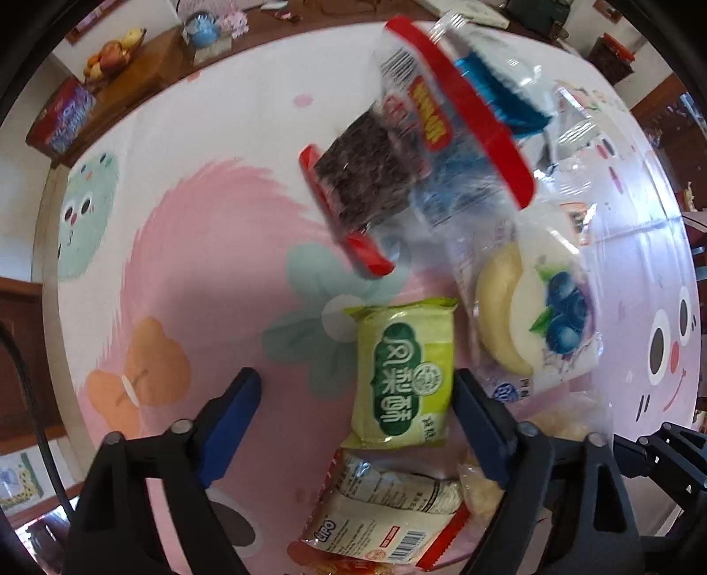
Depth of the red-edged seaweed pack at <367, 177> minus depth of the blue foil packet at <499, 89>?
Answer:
37 millimetres
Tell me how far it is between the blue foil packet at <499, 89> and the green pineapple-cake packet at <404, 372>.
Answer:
93 millimetres
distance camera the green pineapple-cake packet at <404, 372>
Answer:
86 millimetres
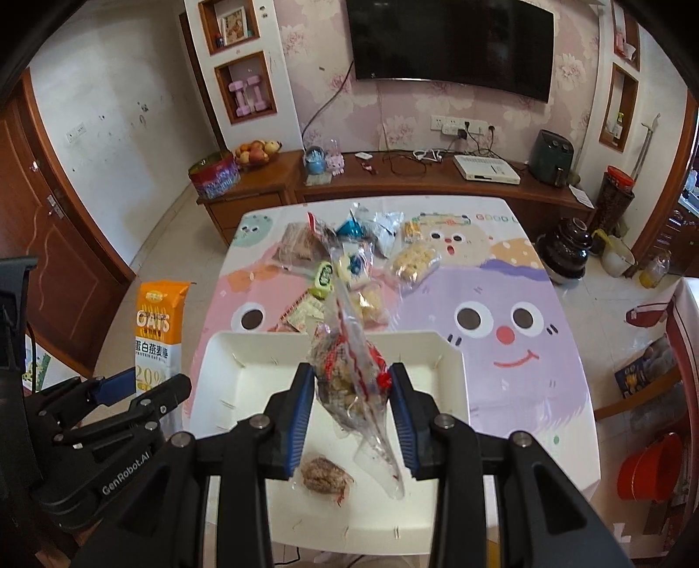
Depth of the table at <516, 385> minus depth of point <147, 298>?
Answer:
167 millimetres
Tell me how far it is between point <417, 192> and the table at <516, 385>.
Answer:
1074 millimetres
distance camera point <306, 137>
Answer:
1353 millimetres
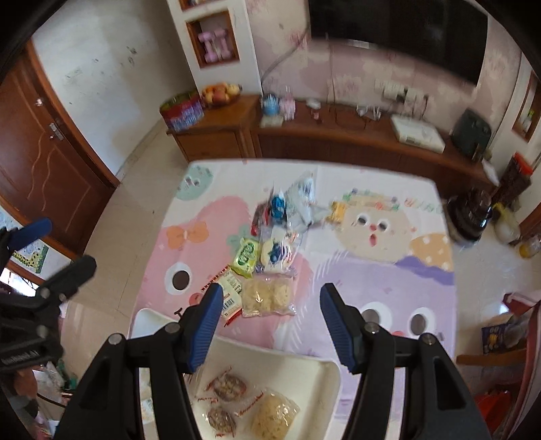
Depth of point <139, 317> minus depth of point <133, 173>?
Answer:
-1410 millimetres
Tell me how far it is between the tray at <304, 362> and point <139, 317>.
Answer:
274 millimetres
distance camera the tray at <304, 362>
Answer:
279 millimetres
